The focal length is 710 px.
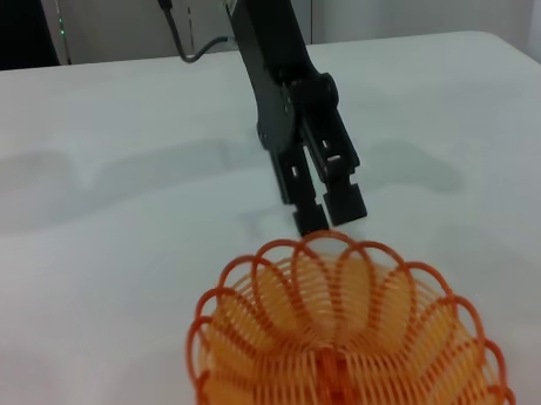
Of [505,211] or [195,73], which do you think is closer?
[505,211]

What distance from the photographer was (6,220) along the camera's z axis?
52.2 centimetres

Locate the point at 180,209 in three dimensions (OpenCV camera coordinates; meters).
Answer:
(-0.067, 0.005, 0.533)

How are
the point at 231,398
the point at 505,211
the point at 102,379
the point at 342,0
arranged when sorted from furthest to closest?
the point at 342,0 > the point at 505,211 > the point at 102,379 > the point at 231,398

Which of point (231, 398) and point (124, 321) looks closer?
point (231, 398)

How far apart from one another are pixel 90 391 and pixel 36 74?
460mm

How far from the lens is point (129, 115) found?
0.669 metres

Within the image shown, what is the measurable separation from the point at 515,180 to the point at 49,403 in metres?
0.385

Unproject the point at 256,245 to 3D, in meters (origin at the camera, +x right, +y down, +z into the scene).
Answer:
(-0.010, 0.030, 0.494)

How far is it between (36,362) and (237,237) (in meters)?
0.158

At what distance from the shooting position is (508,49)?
0.813 metres

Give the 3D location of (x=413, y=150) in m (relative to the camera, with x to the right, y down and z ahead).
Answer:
(0.124, -0.045, 0.611)

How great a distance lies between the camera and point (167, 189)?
0.558m

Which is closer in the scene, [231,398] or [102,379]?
[231,398]

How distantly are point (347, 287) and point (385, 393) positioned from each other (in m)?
0.069

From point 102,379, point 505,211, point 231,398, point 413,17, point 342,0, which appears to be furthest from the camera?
point 342,0

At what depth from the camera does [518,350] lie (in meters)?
0.406

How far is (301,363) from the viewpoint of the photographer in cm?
35.8

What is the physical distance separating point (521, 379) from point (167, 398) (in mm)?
191

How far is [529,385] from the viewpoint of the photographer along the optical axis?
1.257ft

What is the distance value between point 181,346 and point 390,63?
18.76 inches

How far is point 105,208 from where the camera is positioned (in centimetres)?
53.5

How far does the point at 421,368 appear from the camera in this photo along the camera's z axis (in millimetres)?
347
